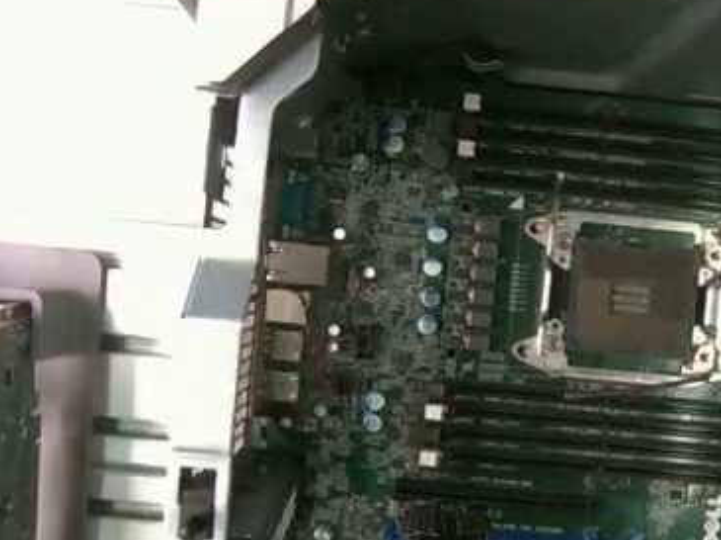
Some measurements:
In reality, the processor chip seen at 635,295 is 5.9 centimetres wide.
